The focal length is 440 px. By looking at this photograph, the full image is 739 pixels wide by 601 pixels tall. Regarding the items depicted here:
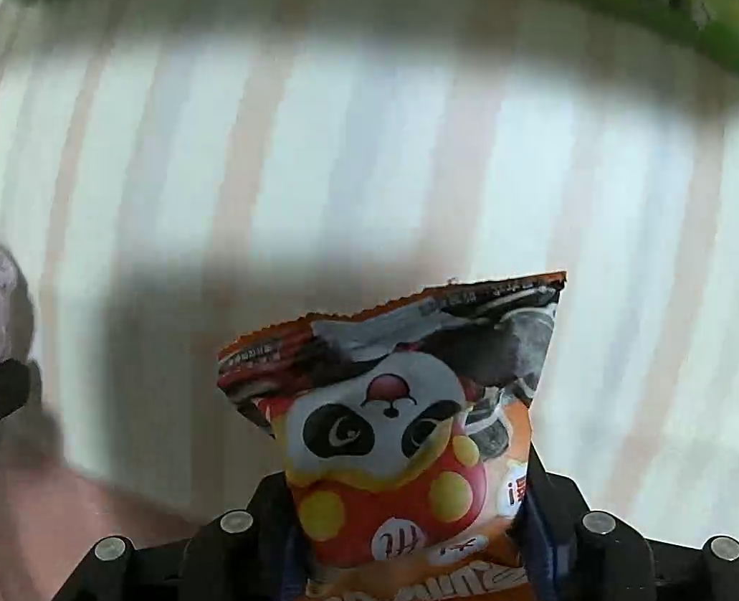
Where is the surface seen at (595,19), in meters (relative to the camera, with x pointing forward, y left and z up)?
(0.124, -0.080, 0.107)

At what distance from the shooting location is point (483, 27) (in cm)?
13.2

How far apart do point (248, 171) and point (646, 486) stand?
0.204m

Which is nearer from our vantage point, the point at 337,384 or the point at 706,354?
the point at 337,384

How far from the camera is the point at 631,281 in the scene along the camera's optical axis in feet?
0.458

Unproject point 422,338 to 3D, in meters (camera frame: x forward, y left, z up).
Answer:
(0.079, -0.010, -0.007)

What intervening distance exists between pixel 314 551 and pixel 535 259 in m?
0.114

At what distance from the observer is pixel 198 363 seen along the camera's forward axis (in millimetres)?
162

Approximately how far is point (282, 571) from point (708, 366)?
0.559ft

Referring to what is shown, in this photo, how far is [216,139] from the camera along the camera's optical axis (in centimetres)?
14.9

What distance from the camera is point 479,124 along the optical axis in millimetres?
138

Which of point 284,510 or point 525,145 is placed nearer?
point 284,510

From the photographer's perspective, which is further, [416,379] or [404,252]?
[404,252]

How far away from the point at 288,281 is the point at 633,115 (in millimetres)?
139

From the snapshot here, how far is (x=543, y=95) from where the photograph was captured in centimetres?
13.4

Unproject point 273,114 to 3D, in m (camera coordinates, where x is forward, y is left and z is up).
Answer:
(0.145, 0.035, 0.066)

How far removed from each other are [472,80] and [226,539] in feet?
0.490

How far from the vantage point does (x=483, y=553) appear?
0.073 metres

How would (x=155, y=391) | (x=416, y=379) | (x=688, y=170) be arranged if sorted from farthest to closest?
(x=155, y=391), (x=688, y=170), (x=416, y=379)

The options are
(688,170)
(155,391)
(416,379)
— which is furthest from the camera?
(155,391)

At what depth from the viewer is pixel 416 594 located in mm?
73

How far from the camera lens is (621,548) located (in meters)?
0.057
